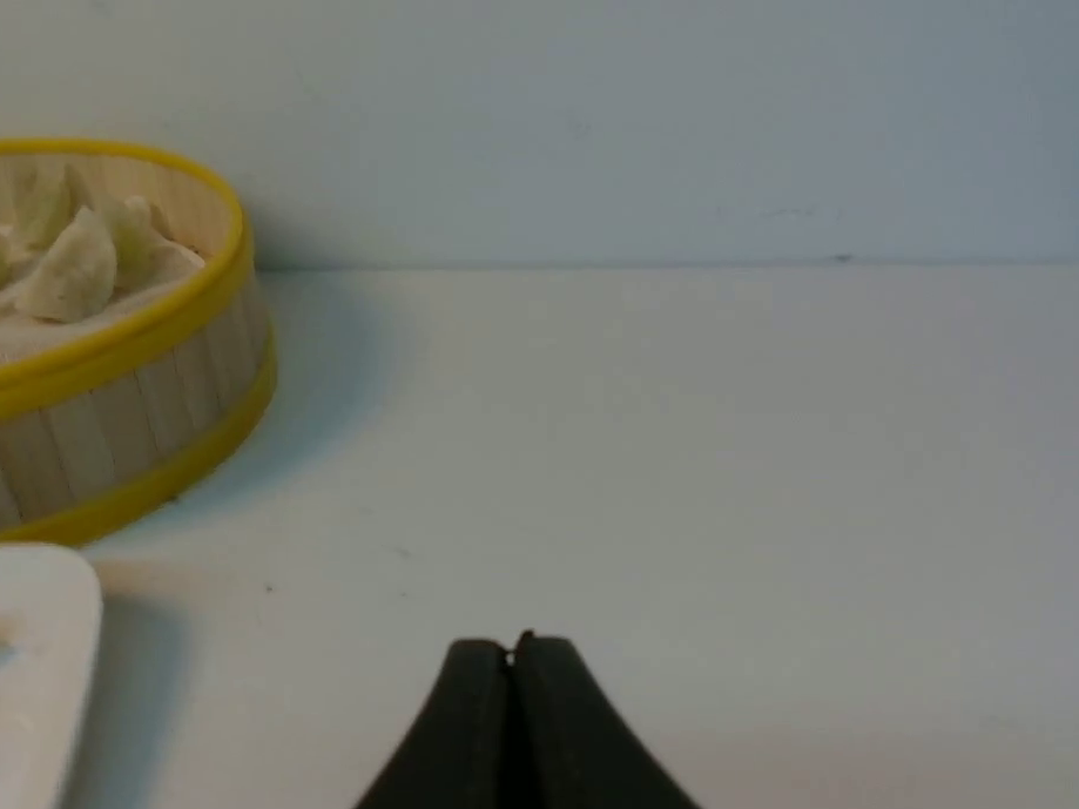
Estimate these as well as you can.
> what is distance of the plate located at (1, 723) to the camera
324 mm
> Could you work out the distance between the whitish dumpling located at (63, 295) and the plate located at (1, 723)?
227 mm
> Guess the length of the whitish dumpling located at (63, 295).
51 mm
